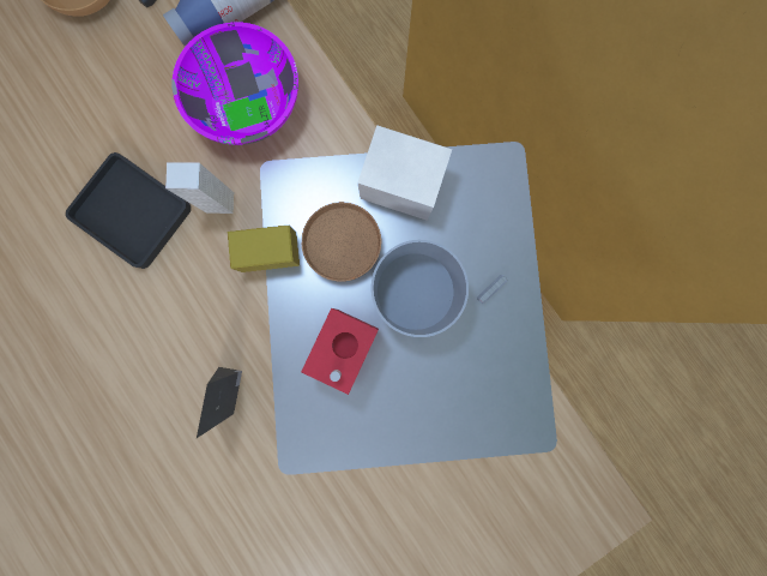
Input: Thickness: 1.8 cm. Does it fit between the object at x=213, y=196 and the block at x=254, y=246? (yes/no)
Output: yes
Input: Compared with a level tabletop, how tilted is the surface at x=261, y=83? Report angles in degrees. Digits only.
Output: 0
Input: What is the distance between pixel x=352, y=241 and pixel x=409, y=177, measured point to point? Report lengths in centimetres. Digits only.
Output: 8.8
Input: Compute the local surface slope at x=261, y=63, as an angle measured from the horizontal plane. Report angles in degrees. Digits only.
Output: 44
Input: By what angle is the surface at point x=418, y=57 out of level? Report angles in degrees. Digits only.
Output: 90
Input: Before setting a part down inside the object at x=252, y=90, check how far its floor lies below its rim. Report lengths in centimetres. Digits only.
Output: 3.2
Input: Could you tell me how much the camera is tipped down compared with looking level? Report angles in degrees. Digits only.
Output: 86
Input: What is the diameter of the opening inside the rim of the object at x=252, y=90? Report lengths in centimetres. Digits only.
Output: 11.2
